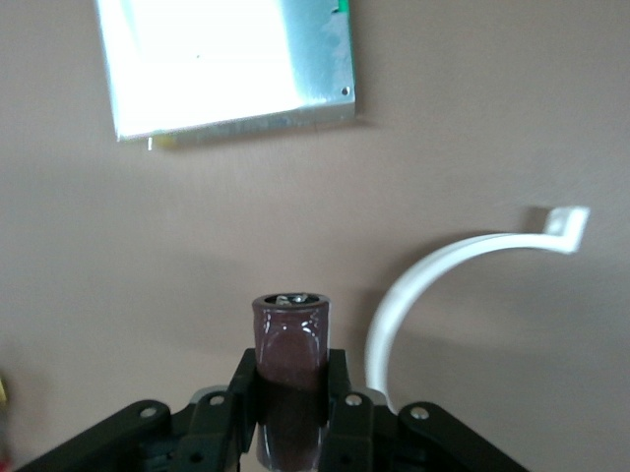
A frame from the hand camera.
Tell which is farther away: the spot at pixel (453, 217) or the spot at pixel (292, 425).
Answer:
the spot at pixel (453, 217)
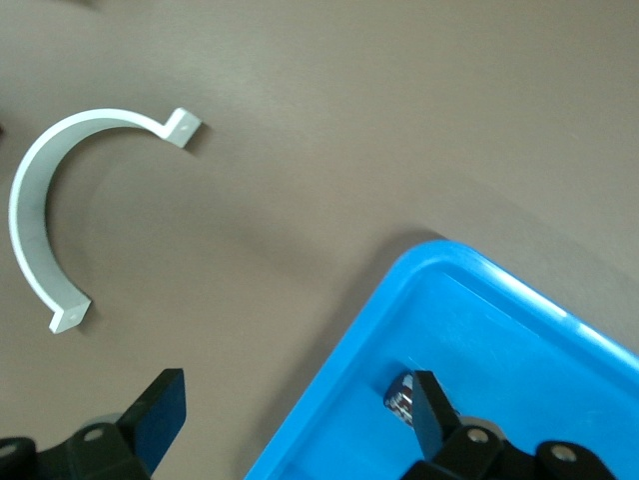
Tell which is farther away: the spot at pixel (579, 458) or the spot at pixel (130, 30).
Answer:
the spot at pixel (130, 30)
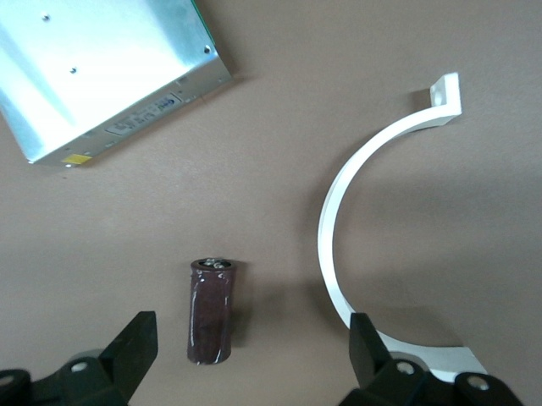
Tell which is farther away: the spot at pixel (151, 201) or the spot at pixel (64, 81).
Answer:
the spot at pixel (151, 201)
